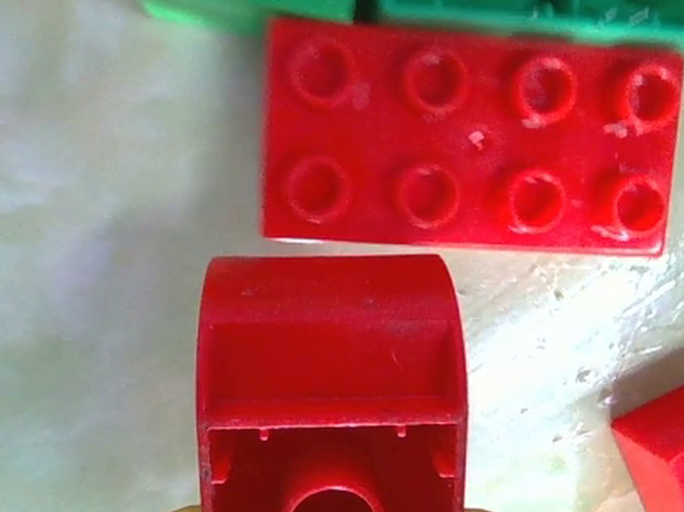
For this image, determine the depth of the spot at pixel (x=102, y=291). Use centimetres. 11cm or so.
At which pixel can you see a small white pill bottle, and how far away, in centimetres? This photo doesn't show any small white pill bottle.
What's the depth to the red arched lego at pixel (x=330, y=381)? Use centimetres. 8cm, roughly.
